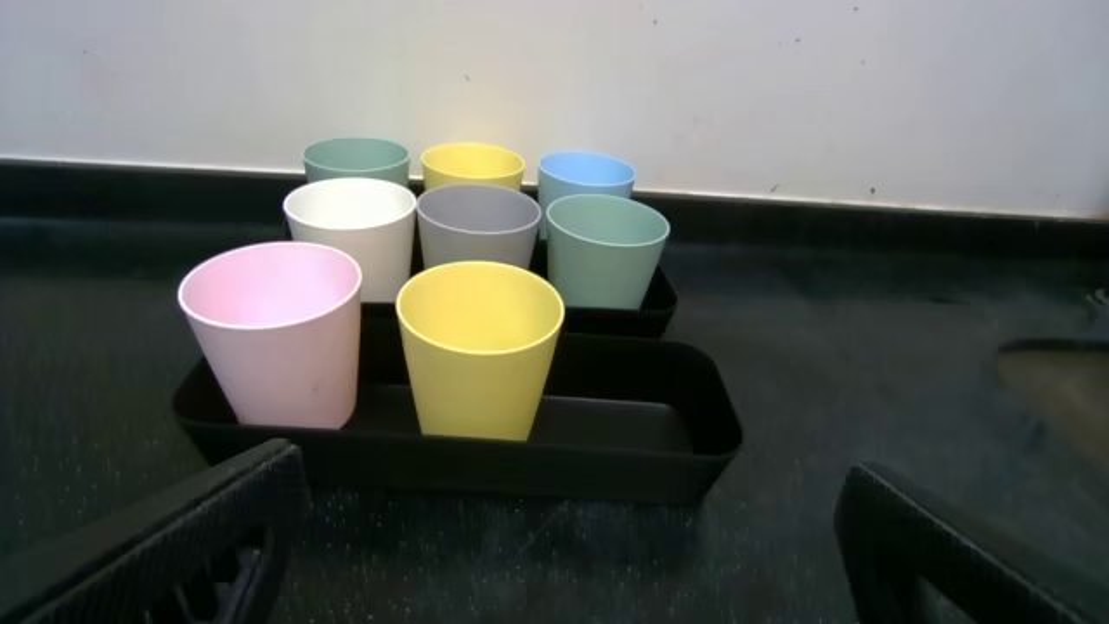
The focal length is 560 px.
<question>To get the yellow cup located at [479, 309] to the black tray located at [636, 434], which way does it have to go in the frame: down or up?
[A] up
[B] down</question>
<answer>[B] down</answer>
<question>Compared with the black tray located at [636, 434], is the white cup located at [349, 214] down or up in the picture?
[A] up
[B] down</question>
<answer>[A] up</answer>
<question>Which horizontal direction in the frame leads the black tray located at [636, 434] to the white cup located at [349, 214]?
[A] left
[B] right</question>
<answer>[A] left</answer>
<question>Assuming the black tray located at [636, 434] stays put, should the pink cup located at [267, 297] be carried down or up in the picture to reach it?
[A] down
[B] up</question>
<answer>[A] down</answer>
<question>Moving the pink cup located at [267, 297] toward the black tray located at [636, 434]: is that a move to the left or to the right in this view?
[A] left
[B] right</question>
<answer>[B] right</answer>
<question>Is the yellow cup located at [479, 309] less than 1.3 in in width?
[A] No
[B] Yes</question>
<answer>[A] No</answer>
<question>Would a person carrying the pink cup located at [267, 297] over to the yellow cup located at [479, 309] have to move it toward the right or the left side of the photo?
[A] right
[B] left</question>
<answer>[A] right</answer>
